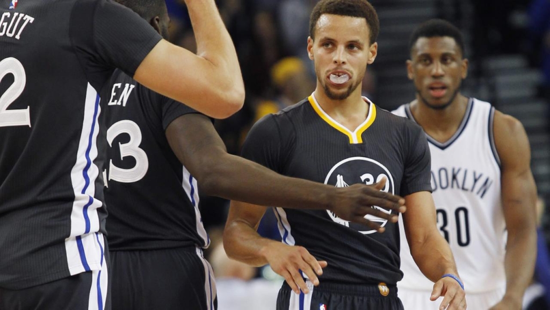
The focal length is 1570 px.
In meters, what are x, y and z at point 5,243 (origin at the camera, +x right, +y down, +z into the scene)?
(-1.07, 0.35, 6.25)

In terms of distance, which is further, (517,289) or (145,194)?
(517,289)

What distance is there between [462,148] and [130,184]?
3.81m

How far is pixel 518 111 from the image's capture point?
2445cm

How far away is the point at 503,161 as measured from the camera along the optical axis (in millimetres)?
11094

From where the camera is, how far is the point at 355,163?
8281 millimetres

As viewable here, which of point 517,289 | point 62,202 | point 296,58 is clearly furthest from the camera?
point 296,58

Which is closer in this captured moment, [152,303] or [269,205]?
[269,205]

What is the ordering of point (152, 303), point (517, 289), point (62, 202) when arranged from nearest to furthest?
point (62, 202)
point (152, 303)
point (517, 289)

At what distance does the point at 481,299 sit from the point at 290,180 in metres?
4.55

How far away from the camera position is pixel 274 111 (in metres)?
21.8

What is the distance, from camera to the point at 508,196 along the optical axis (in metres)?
10.9

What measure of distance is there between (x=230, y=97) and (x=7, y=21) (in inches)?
38.3

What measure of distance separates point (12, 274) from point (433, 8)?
834 inches

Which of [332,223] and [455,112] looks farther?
[455,112]

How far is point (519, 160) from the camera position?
1095 centimetres

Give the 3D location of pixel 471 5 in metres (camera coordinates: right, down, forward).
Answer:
(2.98, -2.26, 23.84)

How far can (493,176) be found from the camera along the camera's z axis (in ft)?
36.5

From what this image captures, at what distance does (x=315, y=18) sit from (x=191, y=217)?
4.56 feet

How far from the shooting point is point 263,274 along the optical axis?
18.5m

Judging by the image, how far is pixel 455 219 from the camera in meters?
11.1

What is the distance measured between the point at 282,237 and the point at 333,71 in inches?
36.9

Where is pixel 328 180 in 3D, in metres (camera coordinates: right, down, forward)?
(0.28, 0.13, 8.19)
